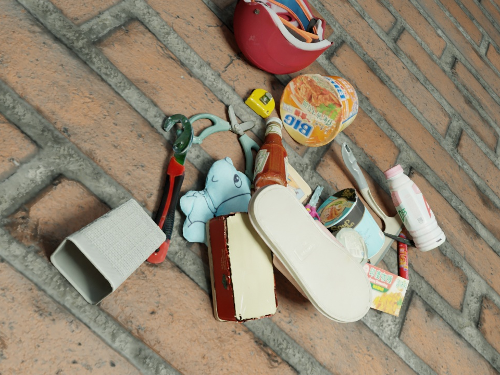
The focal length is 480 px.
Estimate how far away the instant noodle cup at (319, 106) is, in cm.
101.9
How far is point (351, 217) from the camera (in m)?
0.897
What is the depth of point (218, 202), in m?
0.795
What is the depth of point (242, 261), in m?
0.717
